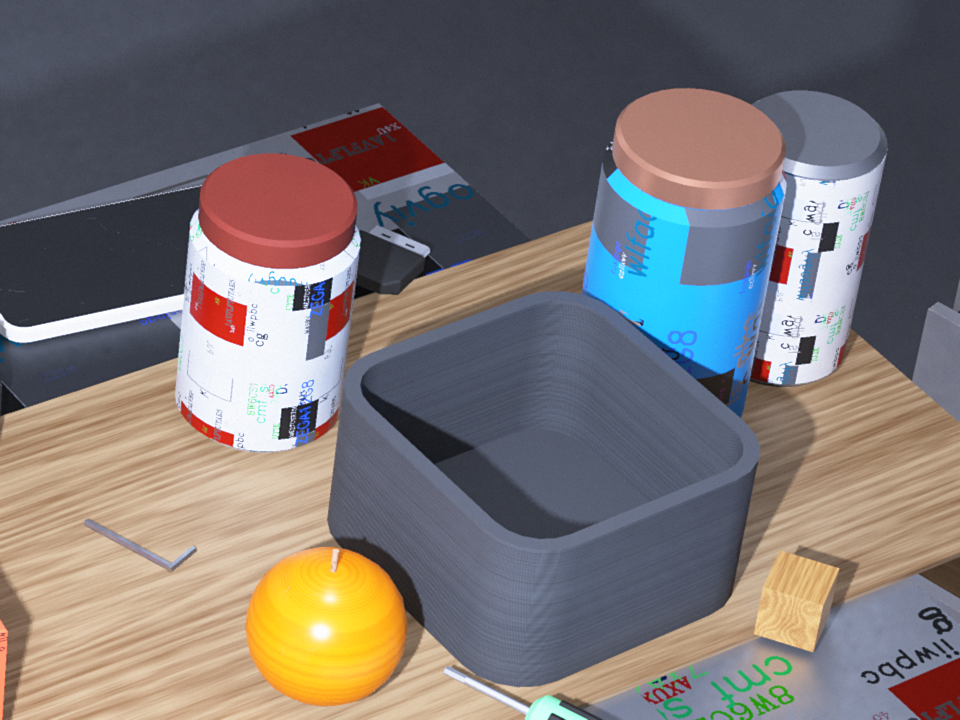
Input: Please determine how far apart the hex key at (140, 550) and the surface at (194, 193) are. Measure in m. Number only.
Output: 0.25
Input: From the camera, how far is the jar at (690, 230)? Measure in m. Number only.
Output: 1.83
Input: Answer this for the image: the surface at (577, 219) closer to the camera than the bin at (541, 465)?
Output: No.
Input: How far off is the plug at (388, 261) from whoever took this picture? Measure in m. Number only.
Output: 1.98
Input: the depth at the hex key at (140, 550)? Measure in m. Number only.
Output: 1.81
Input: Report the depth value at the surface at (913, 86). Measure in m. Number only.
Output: 3.58
